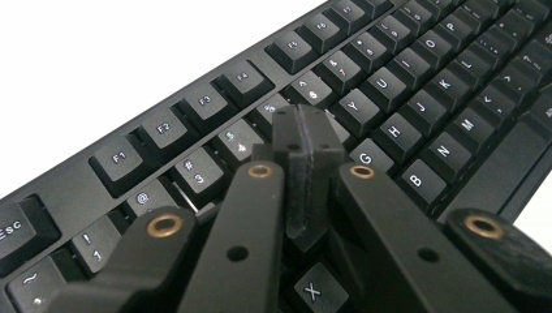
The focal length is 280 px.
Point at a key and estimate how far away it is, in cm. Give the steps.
Location: (121, 162)
Endpoints: (107, 142), (136, 183)
Size in pixels = √((136 - 107)² + (183 - 142)²) = 50 px
Real size ≈ 1.8 cm
Depth = focal length · real size / size in pixels = 280 · 1.8 / 50 = 10.1 cm
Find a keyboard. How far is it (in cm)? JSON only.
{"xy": [393, 90], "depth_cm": 12.1}
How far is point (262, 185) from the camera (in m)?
0.071
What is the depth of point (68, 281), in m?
0.084
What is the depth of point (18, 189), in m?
0.096
